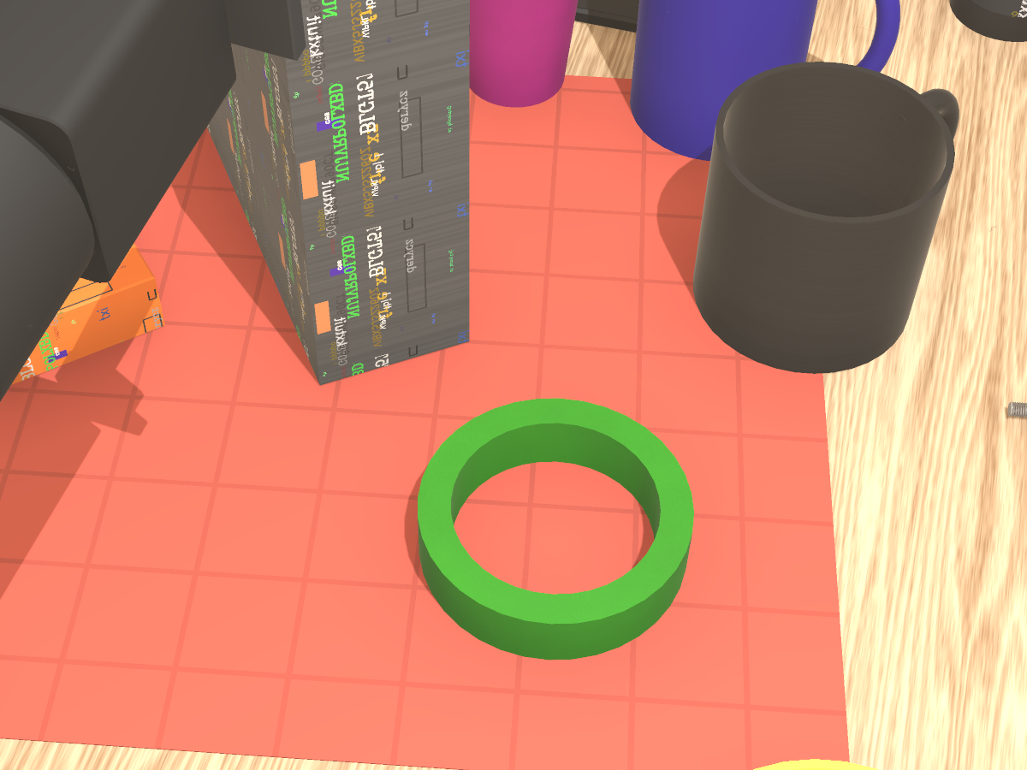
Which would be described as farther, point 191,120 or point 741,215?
point 741,215

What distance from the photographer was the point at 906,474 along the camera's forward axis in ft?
2.156

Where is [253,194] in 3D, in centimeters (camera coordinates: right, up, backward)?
(-10.7, 7.8, -69.8)

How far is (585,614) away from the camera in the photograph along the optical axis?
585 mm

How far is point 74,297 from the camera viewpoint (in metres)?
0.667

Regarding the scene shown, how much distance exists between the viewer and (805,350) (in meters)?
0.677

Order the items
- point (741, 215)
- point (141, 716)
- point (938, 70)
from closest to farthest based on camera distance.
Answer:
point (141, 716) → point (741, 215) → point (938, 70)

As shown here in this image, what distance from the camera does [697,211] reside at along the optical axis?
747 millimetres

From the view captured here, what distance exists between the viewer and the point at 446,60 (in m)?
0.578

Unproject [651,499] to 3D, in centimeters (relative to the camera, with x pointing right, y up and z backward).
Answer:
(5.1, -4.2, -63.0)

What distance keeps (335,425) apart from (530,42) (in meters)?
0.206

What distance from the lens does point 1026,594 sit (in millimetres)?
623

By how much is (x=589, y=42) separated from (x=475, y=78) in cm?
6.9

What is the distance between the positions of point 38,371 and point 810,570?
31.3cm

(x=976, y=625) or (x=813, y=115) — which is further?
(x=813, y=115)

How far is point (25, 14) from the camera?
340 mm

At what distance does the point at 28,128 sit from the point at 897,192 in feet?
1.488
